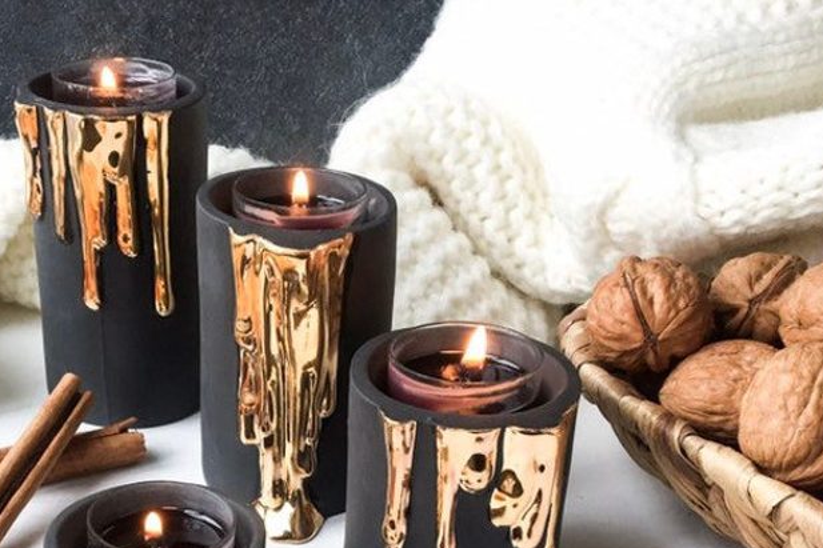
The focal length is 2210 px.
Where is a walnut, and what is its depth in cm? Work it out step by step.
Position in the image: (648, 315)
Edge pixels: (590, 336), (704, 292)
Size in the image = sqrt((704 - 590)^2 + (336 - 292)^2) = 122 px
True size: about 3.4 cm
Distance = focal length * true size / size in the image = 2210 * 3.4 / 122 = 61.6 cm
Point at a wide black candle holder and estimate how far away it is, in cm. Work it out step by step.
Position in the image: (286, 351)
Edge pixels: (262, 170), (272, 538)
Size in the image = sqrt((272 - 262)^2 + (538 - 170)^2) = 368 px
True size: about 10.1 cm
Distance = focal length * true size / size in the image = 2210 * 10.1 / 368 = 60.7 cm
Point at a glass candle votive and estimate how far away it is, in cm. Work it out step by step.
Position in the image: (464, 368)
Edge pixels: (388, 366), (536, 372)
Size in the image = sqrt((536 - 388)^2 + (372 - 366)^2) = 148 px
True size: about 3.9 cm
Distance = focal length * true size / size in the image = 2210 * 3.9 / 148 = 58.2 cm
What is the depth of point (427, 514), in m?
0.55
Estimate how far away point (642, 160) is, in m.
0.67
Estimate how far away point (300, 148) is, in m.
0.81
